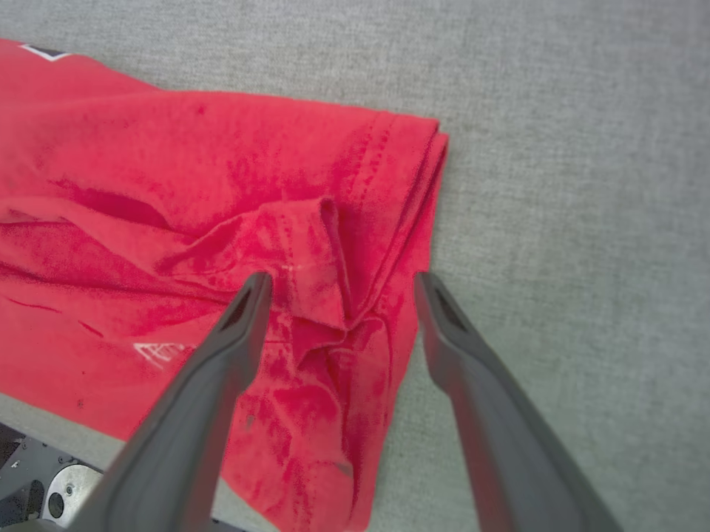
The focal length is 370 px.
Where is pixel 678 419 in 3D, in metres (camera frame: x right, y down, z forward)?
(0.096, 0.045, 0.108)

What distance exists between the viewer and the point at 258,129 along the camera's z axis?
11.5 centimetres

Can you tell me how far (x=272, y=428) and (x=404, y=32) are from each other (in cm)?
14.3

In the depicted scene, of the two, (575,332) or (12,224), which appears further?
(12,224)

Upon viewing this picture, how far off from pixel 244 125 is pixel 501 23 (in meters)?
0.092

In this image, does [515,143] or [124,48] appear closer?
[515,143]

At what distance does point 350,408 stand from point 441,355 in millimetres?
49

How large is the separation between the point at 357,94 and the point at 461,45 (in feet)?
0.124

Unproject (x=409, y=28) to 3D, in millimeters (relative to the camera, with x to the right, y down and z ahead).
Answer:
(19, -82, 123)

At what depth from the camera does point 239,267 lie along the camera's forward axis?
0.388 ft

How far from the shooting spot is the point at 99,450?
141mm

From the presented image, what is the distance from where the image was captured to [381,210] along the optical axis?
4.44 inches

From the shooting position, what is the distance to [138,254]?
123mm

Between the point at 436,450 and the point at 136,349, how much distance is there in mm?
112

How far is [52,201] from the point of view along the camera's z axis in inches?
5.13

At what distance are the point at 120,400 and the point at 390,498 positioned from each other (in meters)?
0.105

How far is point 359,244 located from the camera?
0.380ft

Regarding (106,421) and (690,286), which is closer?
(690,286)

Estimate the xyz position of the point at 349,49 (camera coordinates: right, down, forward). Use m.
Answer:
(-0.002, -0.077, 0.126)

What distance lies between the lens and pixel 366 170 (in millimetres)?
111

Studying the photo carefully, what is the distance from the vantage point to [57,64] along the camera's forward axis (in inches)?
5.25
